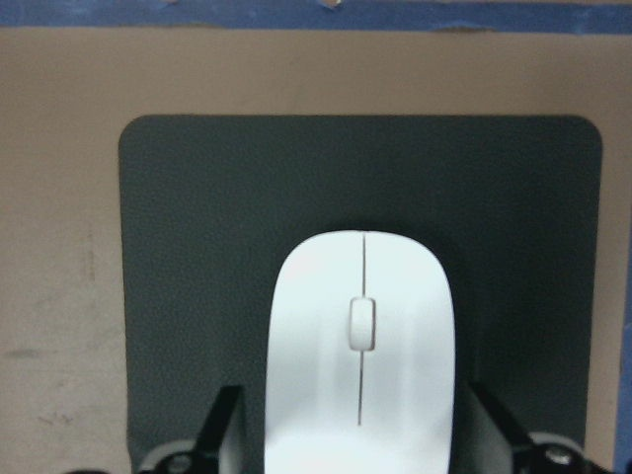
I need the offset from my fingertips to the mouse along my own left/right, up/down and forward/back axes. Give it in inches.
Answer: 0.1 in right, 0.7 in up, 0.7 in back
